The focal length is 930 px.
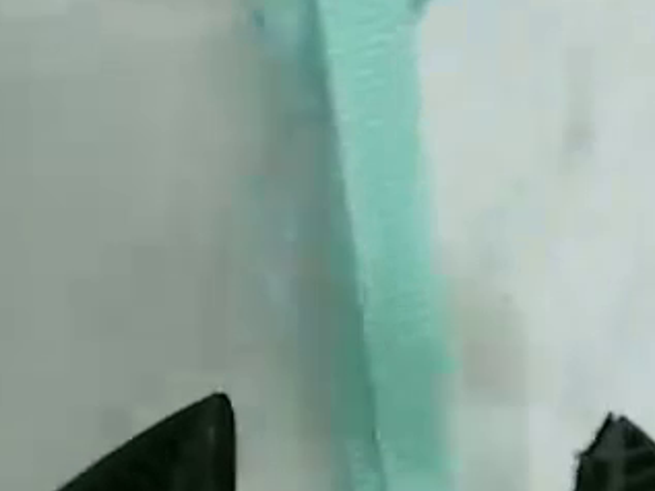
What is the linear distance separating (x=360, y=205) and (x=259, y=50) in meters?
0.029

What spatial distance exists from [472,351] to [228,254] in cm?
4.3

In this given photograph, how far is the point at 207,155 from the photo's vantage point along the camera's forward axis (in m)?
0.150

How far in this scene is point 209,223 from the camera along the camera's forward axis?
0.493ft

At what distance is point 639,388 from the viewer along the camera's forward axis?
152 mm

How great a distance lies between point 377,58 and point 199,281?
0.148 ft

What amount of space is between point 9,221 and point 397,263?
0.206 ft

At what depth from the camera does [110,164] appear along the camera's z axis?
149 millimetres

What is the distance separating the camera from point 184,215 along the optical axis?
0.492 feet

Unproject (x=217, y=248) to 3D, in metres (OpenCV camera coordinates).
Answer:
(-0.018, 0.000, 0.151)

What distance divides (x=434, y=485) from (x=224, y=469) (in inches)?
1.64

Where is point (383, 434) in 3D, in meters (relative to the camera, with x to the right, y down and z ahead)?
(0.009, 0.031, 0.153)

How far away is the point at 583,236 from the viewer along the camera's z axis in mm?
149

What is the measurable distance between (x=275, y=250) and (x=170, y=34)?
38 mm

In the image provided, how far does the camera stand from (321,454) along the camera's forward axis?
15.5 cm

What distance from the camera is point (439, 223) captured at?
150mm

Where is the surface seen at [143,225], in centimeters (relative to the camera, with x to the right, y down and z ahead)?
(-3.0, -0.3, 14.9)

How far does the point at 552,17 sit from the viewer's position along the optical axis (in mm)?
147
